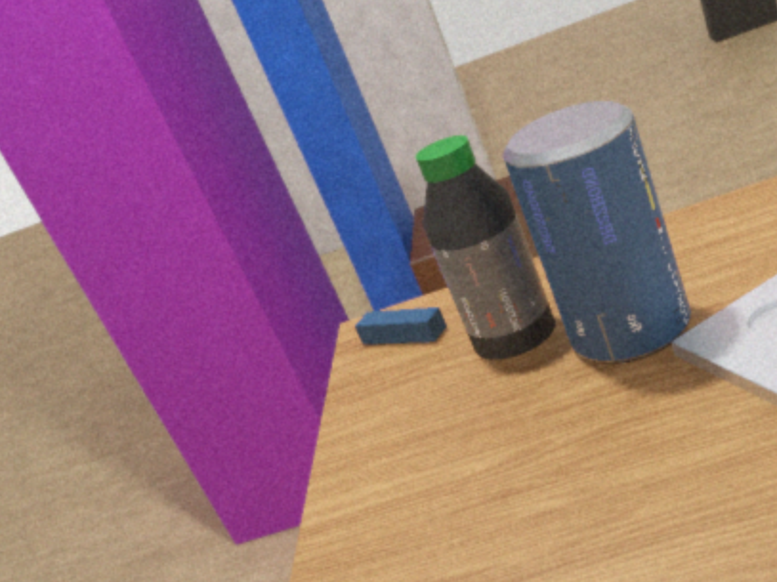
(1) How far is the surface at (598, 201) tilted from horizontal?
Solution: 90°
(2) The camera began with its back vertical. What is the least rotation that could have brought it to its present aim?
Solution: 23°
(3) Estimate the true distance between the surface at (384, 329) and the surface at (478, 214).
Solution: 13cm
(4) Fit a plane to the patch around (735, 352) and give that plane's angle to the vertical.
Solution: 90°
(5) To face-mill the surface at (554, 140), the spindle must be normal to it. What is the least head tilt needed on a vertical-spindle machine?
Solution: 1°
